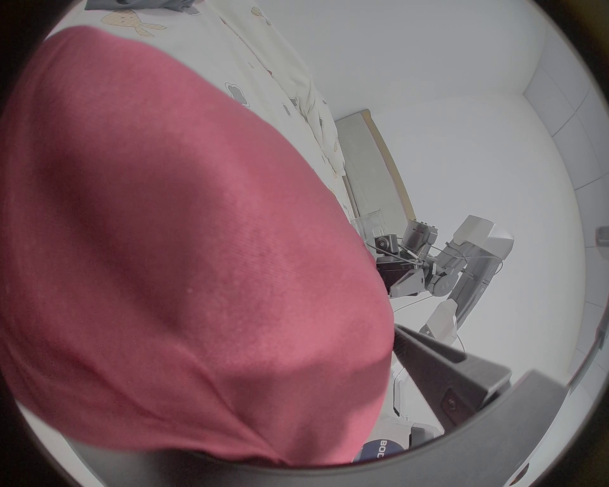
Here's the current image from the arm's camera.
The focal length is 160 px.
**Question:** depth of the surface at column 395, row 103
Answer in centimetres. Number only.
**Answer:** 103.9

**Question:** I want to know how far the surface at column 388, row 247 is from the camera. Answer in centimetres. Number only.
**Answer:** 24.4

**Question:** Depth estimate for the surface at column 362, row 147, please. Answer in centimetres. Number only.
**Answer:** 109.7

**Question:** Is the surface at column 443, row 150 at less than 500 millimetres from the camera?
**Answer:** No.

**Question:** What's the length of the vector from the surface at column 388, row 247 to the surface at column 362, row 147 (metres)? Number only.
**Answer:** 1.171

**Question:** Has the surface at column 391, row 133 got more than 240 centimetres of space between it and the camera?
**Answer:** No.

